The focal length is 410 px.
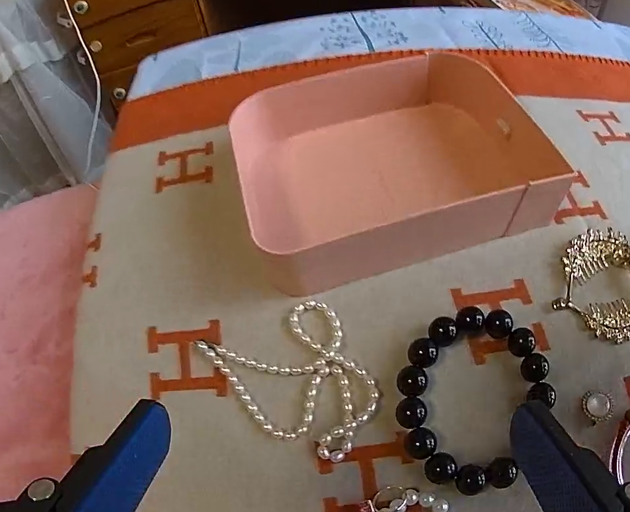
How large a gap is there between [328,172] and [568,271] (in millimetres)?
164

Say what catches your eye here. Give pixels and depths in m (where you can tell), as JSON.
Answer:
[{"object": "black bead bracelet", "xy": [477, 395]}, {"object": "empty pink box", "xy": [391, 165], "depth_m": 0.263}, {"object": "pearl strand", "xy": [320, 369]}, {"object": "ring", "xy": [597, 407]}, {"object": "gold hair comb", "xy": [606, 288], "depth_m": 0.200}]

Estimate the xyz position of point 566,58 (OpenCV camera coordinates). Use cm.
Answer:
(25.3, -21.0, 32.4)

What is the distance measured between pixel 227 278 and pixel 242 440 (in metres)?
0.093

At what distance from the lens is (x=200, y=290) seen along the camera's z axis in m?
0.232

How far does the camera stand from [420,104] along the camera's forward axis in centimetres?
28.9

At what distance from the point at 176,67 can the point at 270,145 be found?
0.191 m

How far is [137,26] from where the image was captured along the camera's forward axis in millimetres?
823

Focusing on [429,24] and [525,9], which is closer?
[429,24]

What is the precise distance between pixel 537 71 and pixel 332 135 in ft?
0.704

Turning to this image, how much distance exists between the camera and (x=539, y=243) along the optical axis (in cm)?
22.2

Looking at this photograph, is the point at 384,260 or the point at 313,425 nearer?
the point at 313,425

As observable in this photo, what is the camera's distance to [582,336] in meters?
0.188

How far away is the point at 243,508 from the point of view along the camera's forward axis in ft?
0.550

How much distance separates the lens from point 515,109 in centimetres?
22.2

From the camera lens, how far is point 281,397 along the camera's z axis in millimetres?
195

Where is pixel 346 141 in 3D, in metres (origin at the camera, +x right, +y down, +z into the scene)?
(0.021, -0.081, 0.278)

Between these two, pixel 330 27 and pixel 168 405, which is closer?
pixel 168 405
